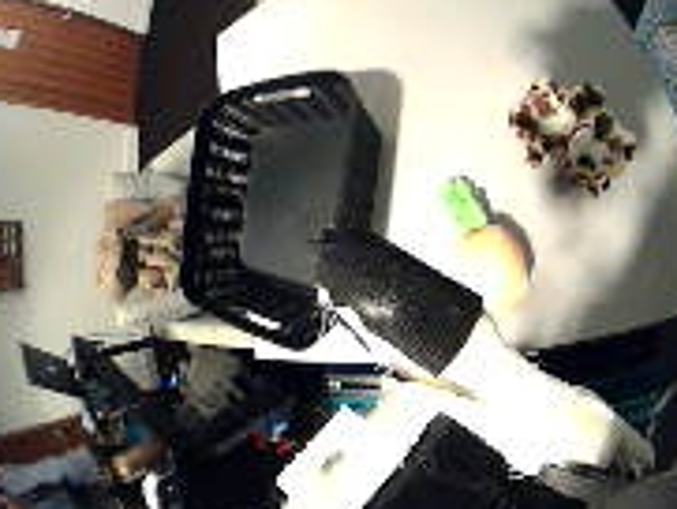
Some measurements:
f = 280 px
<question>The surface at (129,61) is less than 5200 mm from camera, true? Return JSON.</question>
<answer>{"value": true}</answer>
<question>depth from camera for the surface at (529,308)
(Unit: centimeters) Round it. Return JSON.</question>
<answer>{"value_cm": 34}</answer>
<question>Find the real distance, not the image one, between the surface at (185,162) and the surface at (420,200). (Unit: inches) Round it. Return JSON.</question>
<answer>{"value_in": 39}</answer>
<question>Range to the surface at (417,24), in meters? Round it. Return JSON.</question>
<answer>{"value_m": 0.38}</answer>
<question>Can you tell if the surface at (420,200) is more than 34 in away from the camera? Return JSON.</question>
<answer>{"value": false}</answer>
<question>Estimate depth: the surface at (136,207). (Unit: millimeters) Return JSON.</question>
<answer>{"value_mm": 912}</answer>
